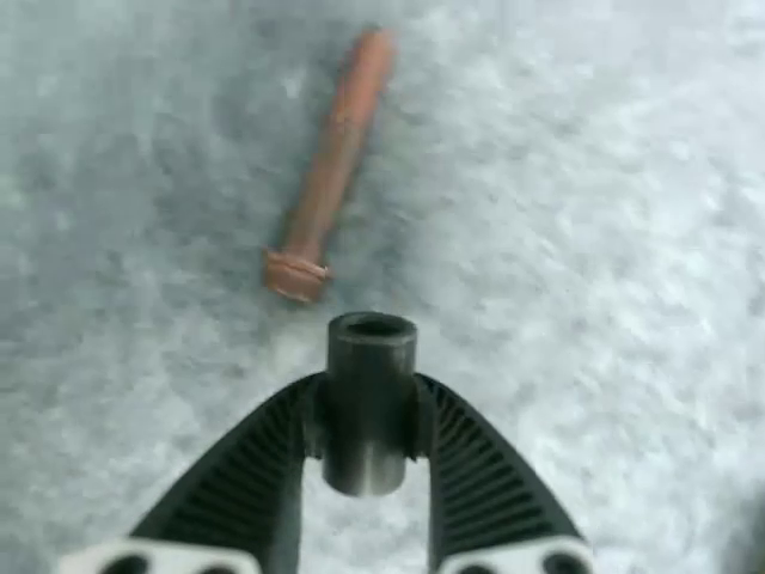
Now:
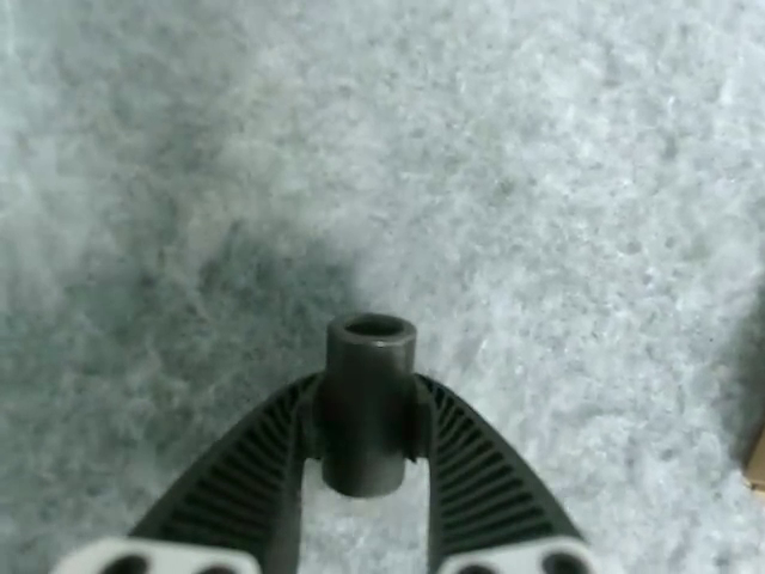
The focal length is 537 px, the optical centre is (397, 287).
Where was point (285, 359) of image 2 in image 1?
hidden
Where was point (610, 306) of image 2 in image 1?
[651, 450]
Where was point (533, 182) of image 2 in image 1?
[609, 317]
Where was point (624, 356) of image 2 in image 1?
[651, 499]
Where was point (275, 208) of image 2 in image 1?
hidden
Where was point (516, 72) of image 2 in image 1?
[623, 196]
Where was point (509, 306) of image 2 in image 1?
[554, 437]
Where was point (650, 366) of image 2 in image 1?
[674, 512]
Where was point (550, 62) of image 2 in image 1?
[661, 188]
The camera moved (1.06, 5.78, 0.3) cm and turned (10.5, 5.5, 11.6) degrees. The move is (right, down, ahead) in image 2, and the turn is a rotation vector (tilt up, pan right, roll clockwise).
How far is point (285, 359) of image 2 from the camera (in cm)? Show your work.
In image 1: hidden, so can't triangulate
Estimated depth ≈ 13.1 cm
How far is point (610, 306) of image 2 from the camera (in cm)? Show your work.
In image 1: (651, 450)
Lens distortion: small
With the camera's turn undone = (651, 450) rotated by (-10.5, -5.5, -11.6) degrees = (643, 502)
Shift in y = 502 - 306 = 196 px
Pixels from centre = 502 - 287 = 215 px
Depth = (focal length · move down - pixels from centre · move ahead) / shift = (537 · 5.78 - 215 · 0.3) / 196 = (3103.86 - 64.5) / 196 = 3039.36 / 196 = 15.5 cm
